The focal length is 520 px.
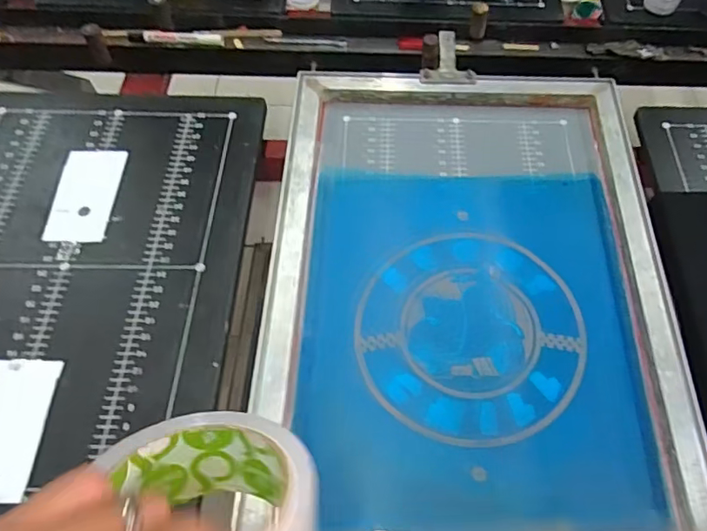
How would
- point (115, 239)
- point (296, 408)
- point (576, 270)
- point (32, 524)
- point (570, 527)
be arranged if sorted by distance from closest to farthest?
point (32, 524)
point (570, 527)
point (296, 408)
point (576, 270)
point (115, 239)

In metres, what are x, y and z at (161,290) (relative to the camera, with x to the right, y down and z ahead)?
(-0.226, 0.030, 0.659)

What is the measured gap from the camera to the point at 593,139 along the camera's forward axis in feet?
2.41

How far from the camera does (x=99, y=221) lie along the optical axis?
0.72m

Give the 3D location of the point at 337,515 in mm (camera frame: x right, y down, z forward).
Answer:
(-14, 249, 520)

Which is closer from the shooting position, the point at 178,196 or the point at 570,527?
the point at 570,527

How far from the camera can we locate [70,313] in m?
0.66

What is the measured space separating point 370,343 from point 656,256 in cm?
36.9

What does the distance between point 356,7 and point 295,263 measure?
1.766ft

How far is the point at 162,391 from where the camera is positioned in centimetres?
59.5

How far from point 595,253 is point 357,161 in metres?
0.35

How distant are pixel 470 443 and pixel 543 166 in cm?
40.2

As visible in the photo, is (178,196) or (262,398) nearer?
(262,398)

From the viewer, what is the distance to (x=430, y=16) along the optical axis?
2.921ft

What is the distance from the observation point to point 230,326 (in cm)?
63.4

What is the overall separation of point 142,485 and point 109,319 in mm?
433

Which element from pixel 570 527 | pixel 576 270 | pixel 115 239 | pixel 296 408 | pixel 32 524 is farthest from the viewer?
pixel 115 239

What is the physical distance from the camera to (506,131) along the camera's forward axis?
75.4cm

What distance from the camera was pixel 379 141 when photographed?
758 mm

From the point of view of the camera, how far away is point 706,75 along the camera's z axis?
80.1cm

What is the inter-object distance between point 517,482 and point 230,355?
0.34 metres

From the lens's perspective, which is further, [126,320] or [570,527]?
[126,320]

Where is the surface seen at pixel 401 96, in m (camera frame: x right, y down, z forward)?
(0.074, -0.252, 0.786)
